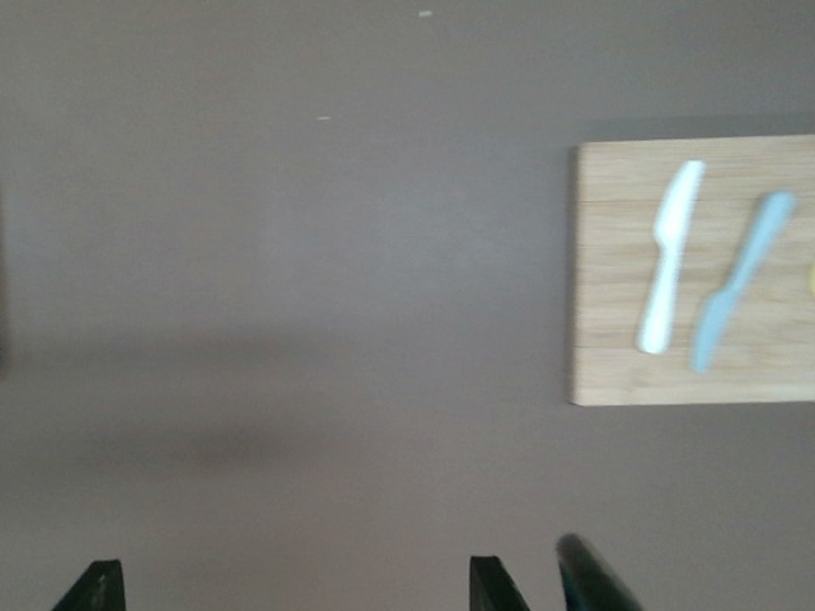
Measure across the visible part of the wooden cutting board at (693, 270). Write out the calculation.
Physical size ≈ 23.7 cm
Edges: (693, 139), (693, 403)
Size in pixels = 403 - 139 = 264 px
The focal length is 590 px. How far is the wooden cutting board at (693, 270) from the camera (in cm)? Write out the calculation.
Depth = focal length · physical size / size in pixels = 590 · 23.7 / 264 = 53.0 cm
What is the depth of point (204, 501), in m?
0.577
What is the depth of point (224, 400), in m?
0.564
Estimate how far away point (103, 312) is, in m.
0.557
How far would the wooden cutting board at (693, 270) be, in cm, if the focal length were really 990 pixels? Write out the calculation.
Depth = focal length · physical size / size in pixels = 990 · 23.7 / 264 = 88.9 cm
